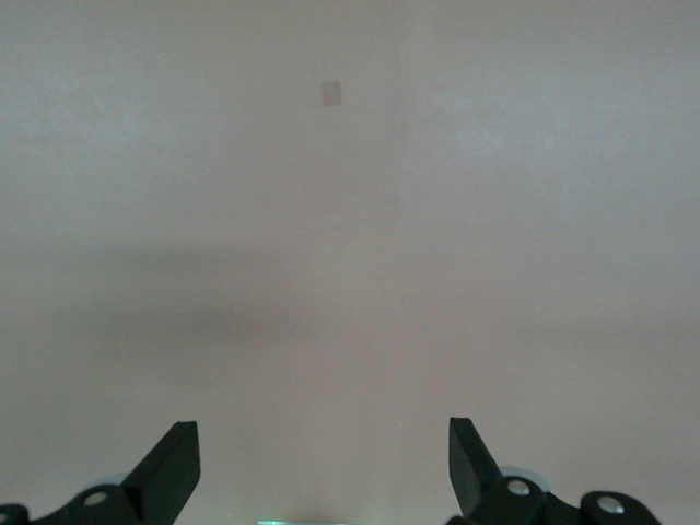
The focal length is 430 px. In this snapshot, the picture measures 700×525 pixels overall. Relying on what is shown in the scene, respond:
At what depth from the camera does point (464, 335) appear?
60.0cm

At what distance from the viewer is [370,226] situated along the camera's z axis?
1.864ft

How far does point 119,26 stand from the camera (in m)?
0.52

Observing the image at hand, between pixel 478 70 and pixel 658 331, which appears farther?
pixel 658 331

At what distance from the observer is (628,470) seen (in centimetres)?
64.5

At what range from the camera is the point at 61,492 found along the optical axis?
2.120ft

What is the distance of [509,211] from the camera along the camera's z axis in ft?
1.85

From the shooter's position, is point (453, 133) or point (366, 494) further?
point (366, 494)

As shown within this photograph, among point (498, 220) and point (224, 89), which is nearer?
point (224, 89)

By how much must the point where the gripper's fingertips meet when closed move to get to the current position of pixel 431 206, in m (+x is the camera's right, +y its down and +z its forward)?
(0.114, -0.143, 0.398)

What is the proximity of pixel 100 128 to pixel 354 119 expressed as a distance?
0.33 metres

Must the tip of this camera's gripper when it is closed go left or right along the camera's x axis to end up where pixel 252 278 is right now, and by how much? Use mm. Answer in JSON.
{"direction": "left", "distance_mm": 128}

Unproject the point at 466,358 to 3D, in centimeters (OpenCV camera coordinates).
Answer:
(16.2, 13.0, 60.7)

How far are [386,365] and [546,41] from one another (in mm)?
471

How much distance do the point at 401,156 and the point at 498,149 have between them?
125mm

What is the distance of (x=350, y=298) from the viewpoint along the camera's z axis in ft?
1.93

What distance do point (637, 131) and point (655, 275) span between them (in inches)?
7.77

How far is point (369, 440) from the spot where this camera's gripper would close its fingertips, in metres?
0.51

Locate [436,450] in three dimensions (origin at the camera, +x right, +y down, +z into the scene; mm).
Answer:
(126, 276, 637)

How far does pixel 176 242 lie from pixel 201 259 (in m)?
0.04

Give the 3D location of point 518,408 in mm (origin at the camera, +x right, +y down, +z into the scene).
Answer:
(245, 209, 623)

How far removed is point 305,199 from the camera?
1.837 feet

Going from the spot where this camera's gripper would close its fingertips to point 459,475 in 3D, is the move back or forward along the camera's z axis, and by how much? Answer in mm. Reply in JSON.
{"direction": "back", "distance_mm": 27}

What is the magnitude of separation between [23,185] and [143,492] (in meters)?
0.60

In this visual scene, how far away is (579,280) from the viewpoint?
0.58 metres
